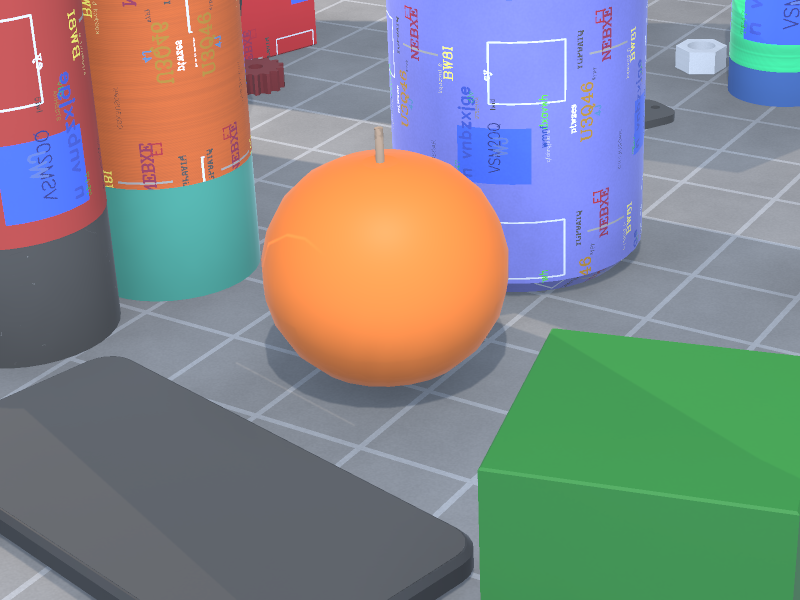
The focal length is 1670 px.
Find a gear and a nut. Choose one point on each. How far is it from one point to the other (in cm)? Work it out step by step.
Gear: pixel (264, 76), depth ≈ 73.2 cm
Nut: pixel (700, 56), depth ≈ 73.2 cm
Gap in the image plane ≈ 19.1 cm
Depth gap = 73.2 − 73.2 = 0.0 cm
Straight-line distance = √(gap in the image plane² + depth gap²) = √(19.1² + 0.0²) = 19.1 cm
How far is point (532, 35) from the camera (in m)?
0.504
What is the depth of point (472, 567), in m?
0.409
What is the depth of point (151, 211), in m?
0.539
